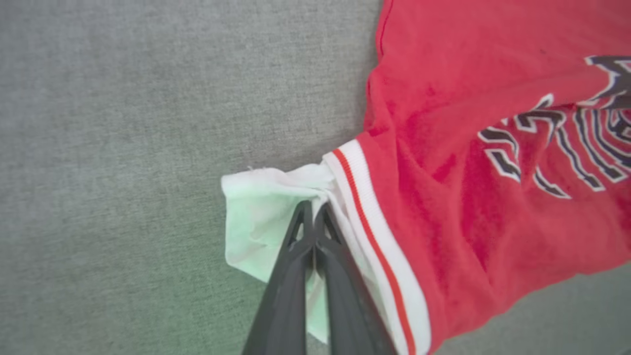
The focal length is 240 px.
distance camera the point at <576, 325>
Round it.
It's 0.15 m away.
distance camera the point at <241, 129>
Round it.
It's 0.12 m away.
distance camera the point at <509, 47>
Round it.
It's 0.15 m away.
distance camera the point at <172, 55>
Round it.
It's 0.12 m away.
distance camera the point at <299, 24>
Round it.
It's 0.13 m away.
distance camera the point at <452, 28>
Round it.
It's 0.14 m away.
